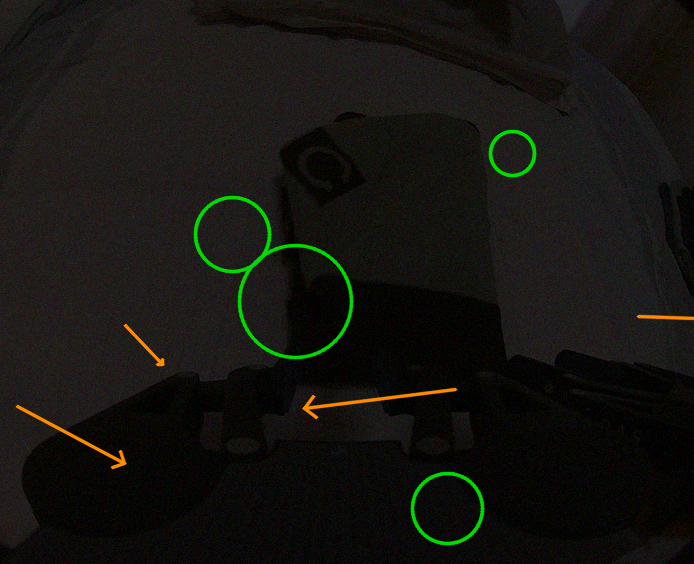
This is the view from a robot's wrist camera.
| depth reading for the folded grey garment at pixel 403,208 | 26.0 cm |
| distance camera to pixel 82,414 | 19.3 cm |
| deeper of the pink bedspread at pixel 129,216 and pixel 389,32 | pixel 389,32 |
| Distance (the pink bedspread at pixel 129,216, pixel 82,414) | 19.2 cm |
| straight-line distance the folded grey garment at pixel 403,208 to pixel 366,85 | 23.5 cm |
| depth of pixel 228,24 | 37.8 cm |
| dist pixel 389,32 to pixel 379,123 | 25.6 cm |
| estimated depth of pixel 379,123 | 28.3 cm |
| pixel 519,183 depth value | 36.8 cm |
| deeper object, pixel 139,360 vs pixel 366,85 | pixel 366,85 |
